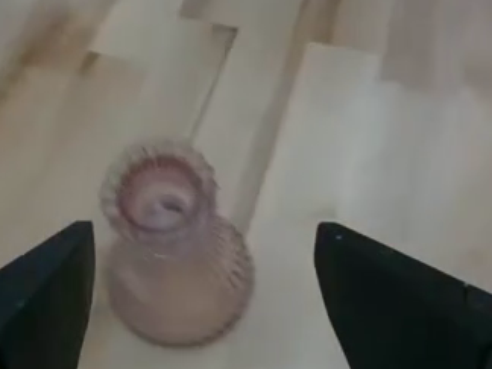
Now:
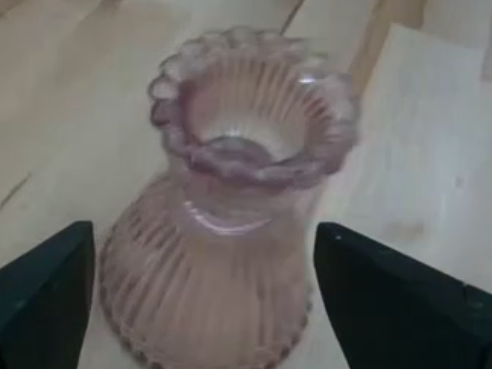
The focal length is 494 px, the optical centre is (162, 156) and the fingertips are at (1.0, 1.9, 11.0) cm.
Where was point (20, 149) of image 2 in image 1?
[41, 202]
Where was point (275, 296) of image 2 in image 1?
[223, 281]
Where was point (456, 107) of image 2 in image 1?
[358, 104]
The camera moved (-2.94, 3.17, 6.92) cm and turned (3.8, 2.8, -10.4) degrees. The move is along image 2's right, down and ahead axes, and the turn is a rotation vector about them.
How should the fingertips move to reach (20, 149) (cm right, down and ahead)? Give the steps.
Match in image 1: (41, 202)
Lens distortion: small
Corrected for the turn = (41, 202) rotated by (-3.8, -2.8, 10.4) degrees = (5, 211)
Shift in y = 211 - 149 = 62 px
Pixels from centre = 211 - 156 = 55 px
Depth = (focal length × move down - pixels from centre × move ahead) / shift = (494 × 3.17 - 55 × 6.92) / 62 = (1565.98 - 380.6) / 62 = 1185.38 / 62 = 19.1 cm
Right of the camera = (x - centre x) × depth / focal length = (20 - 162) × 19.1 / 494 = -5.5 cm
Down from the camera = (y - centre y) × depth / focal length = (149 - 156) × 19.1 / 494 = -0.3 cm
From the fingertips = (right, down, depth) - fingertips = (-5.5, -0.3, 19.1) - (1.0, 1.9, 11.0) = (-6.5, -2.2, 8.1) cm
Between the fingers? no
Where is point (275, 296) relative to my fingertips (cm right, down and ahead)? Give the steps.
Match in image 1: (223, 281)
Lens distortion: small
Corrected for the turn = (223, 281) rotated by (-3.8, -2.8, 10.4) degrees = (173, 323)
Shift in x = 173 - 275 = -102 px
Pixels from centre = 173 - 162 = 11 px
Depth = (focal length × move right - pixels from centre × move ahead) / shift = (494 × (-2.94) - 11 × 6.92) / (-102) = (-1452.36 - 76.12) / (-102) = -1528.48 / (-102) = 15.0 cm
Right of the camera = (x - centre x) × depth / focal length = (275 - 162) × 15.0 / 494 = 3.4 cm
Down from the camera = (y - centre y) × depth / focal length = (296 - 156) × 15.0 / 494 = 4.3 cm
From the fingertips = (right, down, depth) - fingertips = (3.4, 4.3, 15.0) - (1.0, 1.9, 11.0) = (2.4, 2.4, 4.0) cm
Between the fingers? no
